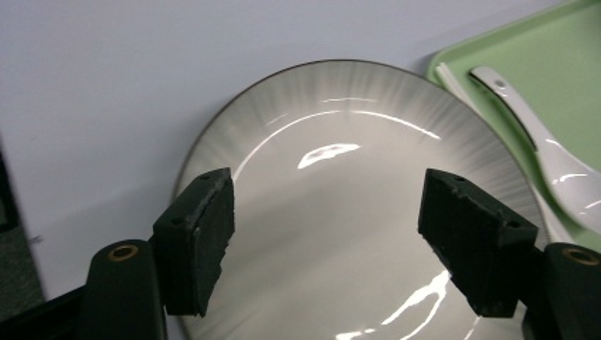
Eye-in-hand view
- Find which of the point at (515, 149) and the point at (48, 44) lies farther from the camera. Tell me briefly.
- The point at (515, 149), I'd say.
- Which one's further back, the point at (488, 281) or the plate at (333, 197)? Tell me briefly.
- The plate at (333, 197).
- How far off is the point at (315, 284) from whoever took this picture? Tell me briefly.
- Approximately 6.0 in.
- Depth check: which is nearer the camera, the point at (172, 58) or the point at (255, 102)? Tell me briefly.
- The point at (255, 102) is nearer.
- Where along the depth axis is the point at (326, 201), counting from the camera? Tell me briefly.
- About 6.6 in.
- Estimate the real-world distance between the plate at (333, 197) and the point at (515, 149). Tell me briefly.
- Roughly 5.3 in.
